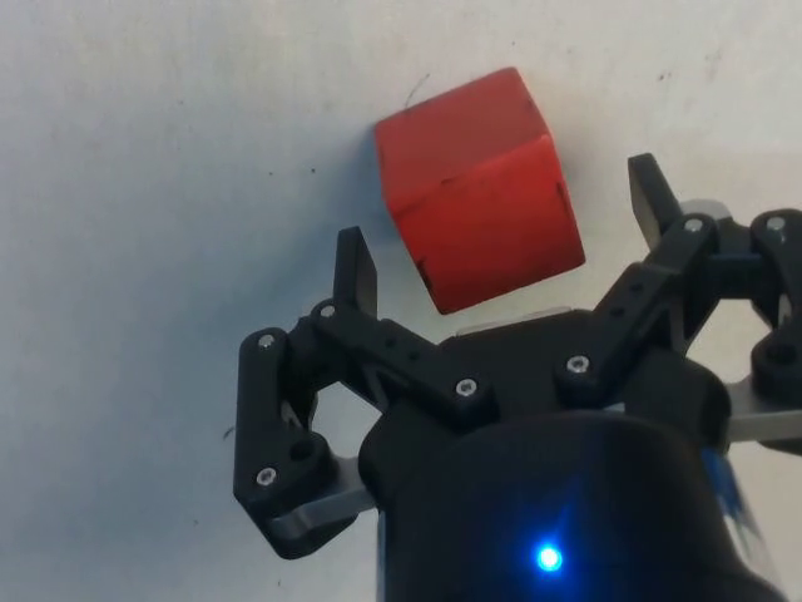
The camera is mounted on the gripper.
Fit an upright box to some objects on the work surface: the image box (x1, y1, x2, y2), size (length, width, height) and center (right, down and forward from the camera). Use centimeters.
red cube: [375, 68, 584, 314], [4.8, 4.7, 5.2], [2.3, -3.6, 24.3] cm

